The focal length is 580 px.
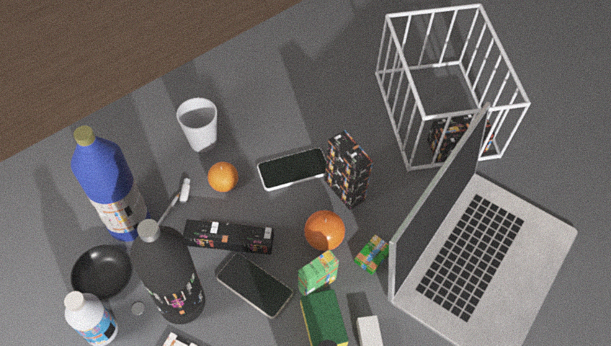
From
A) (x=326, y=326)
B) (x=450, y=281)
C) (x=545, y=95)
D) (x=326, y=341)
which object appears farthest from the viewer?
(x=545, y=95)

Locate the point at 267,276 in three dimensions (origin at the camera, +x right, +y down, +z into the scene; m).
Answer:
(-0.074, 0.202, 1.122)

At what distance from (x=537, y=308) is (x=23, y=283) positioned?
98.8 cm

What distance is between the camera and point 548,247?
1.16 meters

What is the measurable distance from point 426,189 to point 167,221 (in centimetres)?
54.1

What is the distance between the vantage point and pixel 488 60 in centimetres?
145.0

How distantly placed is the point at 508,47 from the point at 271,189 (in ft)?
2.41

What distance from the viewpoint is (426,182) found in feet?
4.11

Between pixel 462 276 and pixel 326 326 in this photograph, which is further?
pixel 462 276

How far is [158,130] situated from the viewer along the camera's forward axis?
131.4 centimetres

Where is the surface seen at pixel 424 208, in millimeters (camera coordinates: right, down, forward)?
(206, 62, 996)

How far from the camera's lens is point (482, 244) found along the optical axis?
1162mm

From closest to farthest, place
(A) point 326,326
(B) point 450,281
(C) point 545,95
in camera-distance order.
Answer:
1. (A) point 326,326
2. (B) point 450,281
3. (C) point 545,95

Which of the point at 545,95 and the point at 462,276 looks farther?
the point at 545,95

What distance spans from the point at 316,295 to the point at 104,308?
1.243 feet

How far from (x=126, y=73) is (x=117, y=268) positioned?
1452mm

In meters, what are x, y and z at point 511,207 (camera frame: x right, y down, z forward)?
(0.433, 0.072, 1.210)

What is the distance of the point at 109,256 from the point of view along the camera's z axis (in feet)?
3.73

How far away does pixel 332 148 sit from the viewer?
3.691 feet

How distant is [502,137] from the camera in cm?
132.2

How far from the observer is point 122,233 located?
1.14 metres

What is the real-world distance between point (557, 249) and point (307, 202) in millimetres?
515
